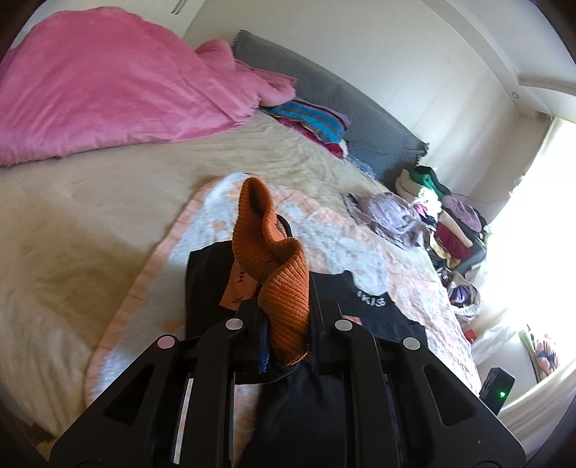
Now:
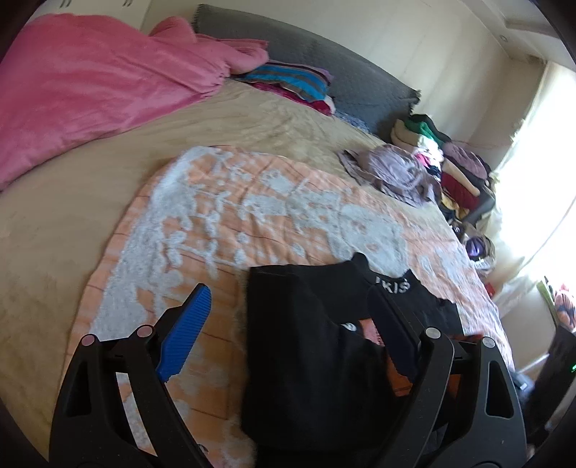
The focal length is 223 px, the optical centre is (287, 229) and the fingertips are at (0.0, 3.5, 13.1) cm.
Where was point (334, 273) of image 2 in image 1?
[327, 280]
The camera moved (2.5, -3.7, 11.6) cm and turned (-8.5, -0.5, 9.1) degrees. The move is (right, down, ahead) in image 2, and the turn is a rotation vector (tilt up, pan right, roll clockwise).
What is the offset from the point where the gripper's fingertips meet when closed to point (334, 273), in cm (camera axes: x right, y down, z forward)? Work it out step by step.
Same point in image 1: (327, 280)
Lens distortion: small
Without the rotation = (327, 280) rotated by (8.5, 0.5, -9.1) degrees = (333, 239)
Parallax in y = 239 - 273 = -34 px
Pixels from centre = 239 - 229 = 10 px
Depth = (focal length * move down - pixels from centre * move ahead) / parallax = (223 * (-3.7) - 10 * 11.6) / (-34) = (-825.1 - 116) / (-34) = -941.1 / (-34) = 27.7 cm
Right of the camera ~ 6.0 cm
Down from the camera ~ 5.5 cm
Offset = (right, down, depth) - fingertips = (6.0, 5.5, 27.7) - (0.0, 3.5, 13.1) = (6.0, 2.0, 14.6) cm
Between the fingers? no
